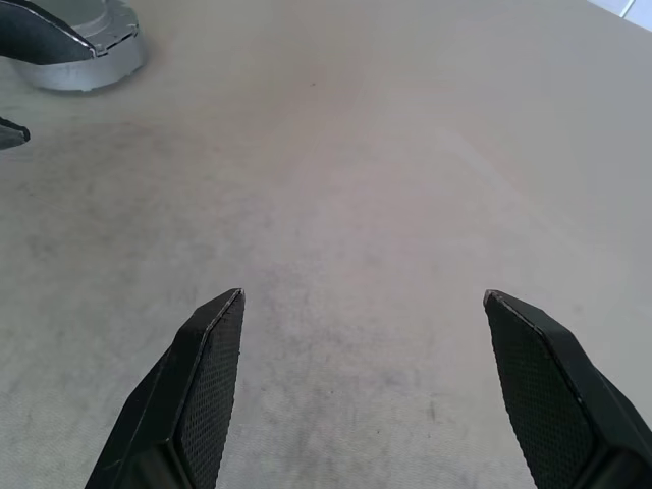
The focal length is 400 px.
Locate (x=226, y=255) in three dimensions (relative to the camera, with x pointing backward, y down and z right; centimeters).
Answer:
(-21.5, 0.6, -5.0)

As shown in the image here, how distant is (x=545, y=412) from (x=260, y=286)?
0.490ft

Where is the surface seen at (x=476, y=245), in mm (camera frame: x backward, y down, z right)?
(-233, 0, 91)

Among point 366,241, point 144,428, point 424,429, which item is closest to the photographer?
point 144,428

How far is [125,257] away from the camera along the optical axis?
0.687 feet

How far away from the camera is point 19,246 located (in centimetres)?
20.8

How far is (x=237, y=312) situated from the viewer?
99mm

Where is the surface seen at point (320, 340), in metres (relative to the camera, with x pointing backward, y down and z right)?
(-0.190, 0.046, 0.000)

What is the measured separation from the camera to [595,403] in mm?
66

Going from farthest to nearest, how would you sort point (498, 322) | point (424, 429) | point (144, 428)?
point (424, 429), point (498, 322), point (144, 428)

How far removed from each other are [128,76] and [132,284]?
0.621 feet

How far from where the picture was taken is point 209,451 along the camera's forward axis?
0.074 meters

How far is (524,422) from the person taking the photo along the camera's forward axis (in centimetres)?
8.3

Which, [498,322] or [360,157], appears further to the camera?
[360,157]

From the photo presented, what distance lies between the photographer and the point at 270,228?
22.8cm

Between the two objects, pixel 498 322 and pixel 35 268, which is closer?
pixel 498 322

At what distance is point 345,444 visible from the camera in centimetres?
16.5

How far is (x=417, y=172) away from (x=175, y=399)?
234mm

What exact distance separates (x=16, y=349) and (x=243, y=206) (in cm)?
12.9

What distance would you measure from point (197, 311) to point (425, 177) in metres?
0.211

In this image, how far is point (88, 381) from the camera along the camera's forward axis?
0.172 metres

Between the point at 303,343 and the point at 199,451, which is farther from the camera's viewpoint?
the point at 303,343

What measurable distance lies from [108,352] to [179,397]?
0.136 m
